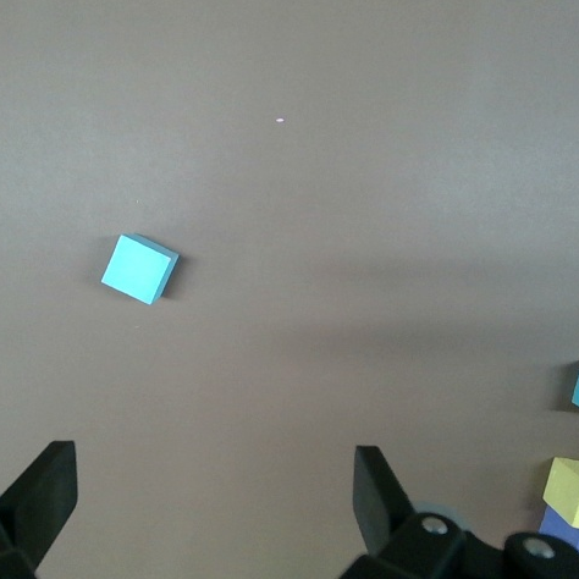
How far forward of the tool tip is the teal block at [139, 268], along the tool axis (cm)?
37.4 cm
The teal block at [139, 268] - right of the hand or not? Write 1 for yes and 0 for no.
0
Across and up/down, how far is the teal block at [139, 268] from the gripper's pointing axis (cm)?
left 10.9 cm; up 5.5 cm
